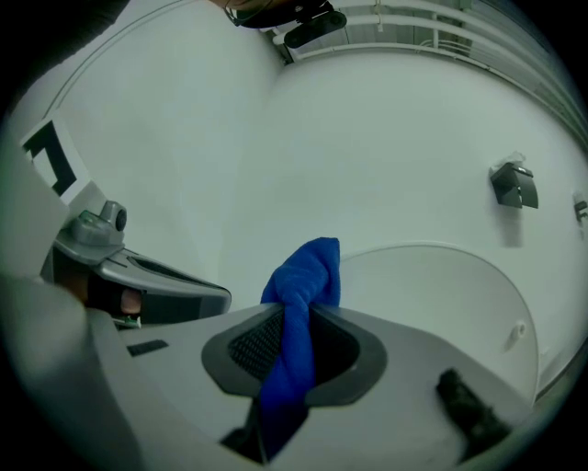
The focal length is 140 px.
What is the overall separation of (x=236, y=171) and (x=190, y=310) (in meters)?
0.651

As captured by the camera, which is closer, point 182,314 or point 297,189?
point 182,314

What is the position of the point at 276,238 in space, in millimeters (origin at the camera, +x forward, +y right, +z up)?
(456, -68, -12)

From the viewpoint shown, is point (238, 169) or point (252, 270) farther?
point (238, 169)

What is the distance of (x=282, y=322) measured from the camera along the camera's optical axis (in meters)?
0.095

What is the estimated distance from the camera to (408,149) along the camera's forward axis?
13.30 inches

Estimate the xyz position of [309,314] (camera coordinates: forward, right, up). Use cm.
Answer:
(9.7, 1.0, -6.0)

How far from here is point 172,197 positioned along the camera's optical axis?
353mm

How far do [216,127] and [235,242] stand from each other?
50.1 cm

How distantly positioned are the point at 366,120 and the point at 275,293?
0.644 m

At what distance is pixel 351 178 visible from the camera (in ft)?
1.306

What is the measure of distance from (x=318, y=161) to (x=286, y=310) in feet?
1.592

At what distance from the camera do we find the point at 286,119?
56.2 cm

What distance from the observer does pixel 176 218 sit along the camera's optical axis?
37.4cm

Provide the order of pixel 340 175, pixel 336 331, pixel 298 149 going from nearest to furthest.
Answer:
pixel 336 331 < pixel 340 175 < pixel 298 149

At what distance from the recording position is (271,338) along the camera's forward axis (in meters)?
0.081

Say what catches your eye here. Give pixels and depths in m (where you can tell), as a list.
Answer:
- cloth (299, 304): 0.096 m
- lid (441, 294)

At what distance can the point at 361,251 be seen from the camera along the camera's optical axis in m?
0.349
